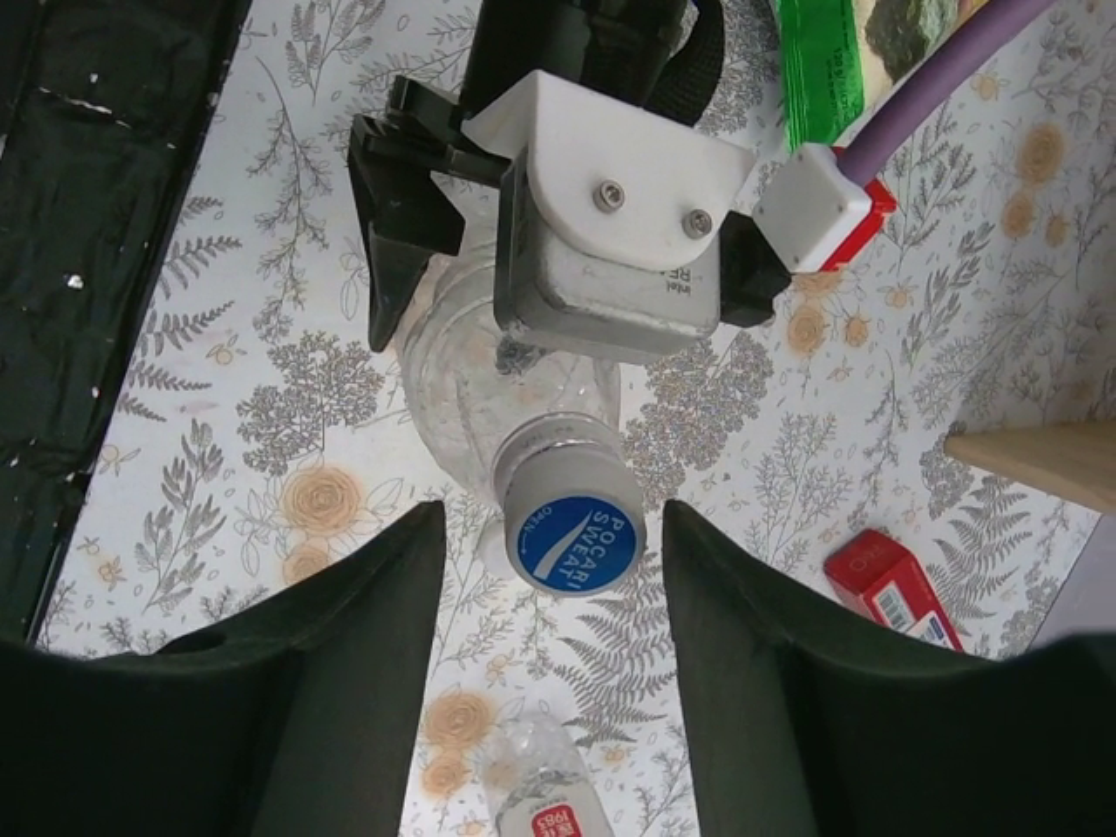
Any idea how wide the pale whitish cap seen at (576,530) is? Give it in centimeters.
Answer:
The pale whitish cap seen at (576,530): about 2.9 centimeters.
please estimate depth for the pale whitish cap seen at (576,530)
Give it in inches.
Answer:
The camera is 5.5 inches from the pale whitish cap seen at (576,530).
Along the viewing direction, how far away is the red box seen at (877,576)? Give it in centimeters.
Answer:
45.7 centimeters from the camera.
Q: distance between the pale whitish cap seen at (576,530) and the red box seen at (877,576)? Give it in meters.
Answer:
My estimate is 0.390 meters.
